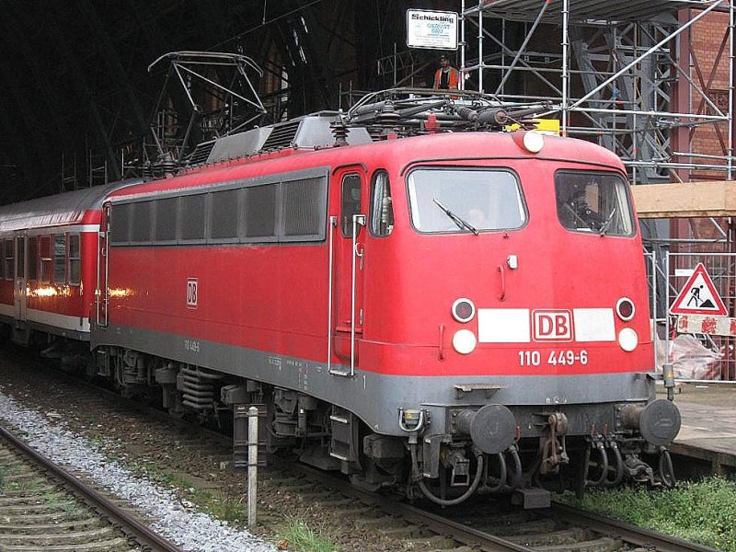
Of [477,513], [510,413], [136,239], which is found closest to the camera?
[510,413]

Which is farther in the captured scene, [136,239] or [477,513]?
[136,239]

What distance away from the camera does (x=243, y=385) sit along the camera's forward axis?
40.3ft

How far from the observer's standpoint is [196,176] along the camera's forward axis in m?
13.4

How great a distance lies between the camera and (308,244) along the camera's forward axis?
10.3m

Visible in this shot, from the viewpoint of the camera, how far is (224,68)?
31766mm

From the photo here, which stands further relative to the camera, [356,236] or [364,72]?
[364,72]

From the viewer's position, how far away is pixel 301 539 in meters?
9.02

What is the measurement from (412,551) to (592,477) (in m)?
3.00

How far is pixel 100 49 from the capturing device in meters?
32.1

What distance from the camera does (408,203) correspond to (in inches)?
354

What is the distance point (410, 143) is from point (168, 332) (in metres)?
5.95

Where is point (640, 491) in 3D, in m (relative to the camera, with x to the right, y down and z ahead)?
(2.51, 1.99, 10.64)

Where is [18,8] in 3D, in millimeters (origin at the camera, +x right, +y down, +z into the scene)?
(-10688, -8182, 35375)

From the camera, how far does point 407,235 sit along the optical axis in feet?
29.3

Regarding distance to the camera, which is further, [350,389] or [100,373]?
[100,373]

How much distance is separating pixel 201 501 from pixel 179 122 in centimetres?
2127

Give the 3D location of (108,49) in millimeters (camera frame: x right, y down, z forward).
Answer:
(-7131, -6222, 31703)

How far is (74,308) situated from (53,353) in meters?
3.10

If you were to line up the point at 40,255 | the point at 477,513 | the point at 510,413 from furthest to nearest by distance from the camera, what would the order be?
the point at 40,255, the point at 477,513, the point at 510,413

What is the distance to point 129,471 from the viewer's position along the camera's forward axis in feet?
40.4

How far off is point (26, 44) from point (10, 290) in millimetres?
15302

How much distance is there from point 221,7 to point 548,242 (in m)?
20.4
